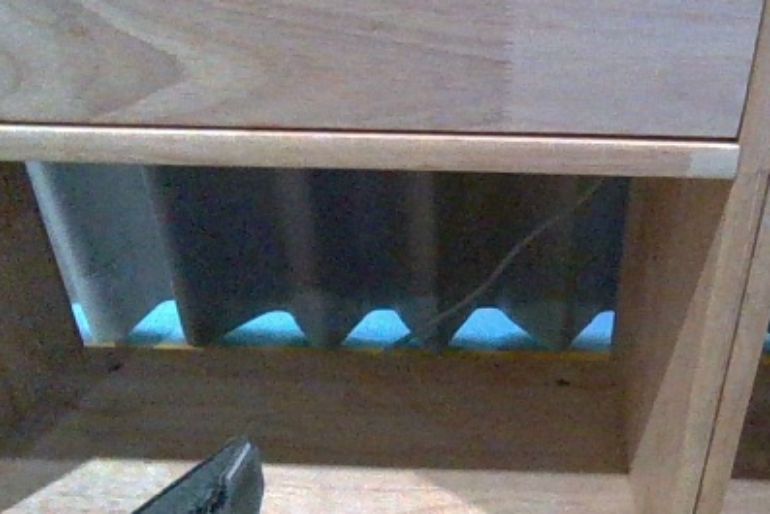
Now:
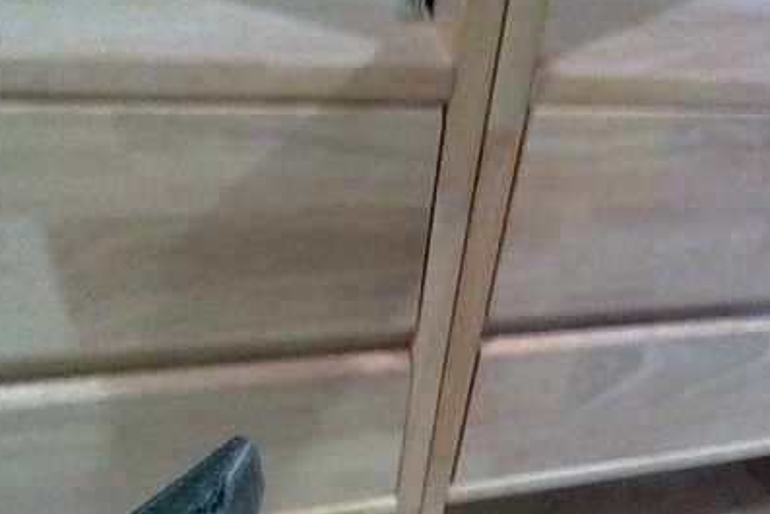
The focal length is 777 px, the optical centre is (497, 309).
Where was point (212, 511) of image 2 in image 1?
on the gripper
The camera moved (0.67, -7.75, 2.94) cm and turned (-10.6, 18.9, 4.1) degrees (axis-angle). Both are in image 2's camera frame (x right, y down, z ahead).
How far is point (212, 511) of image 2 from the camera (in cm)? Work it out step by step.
Same point in image 1: it moves with the camera, so can't triangulate
Depth ≈ 8.4 cm
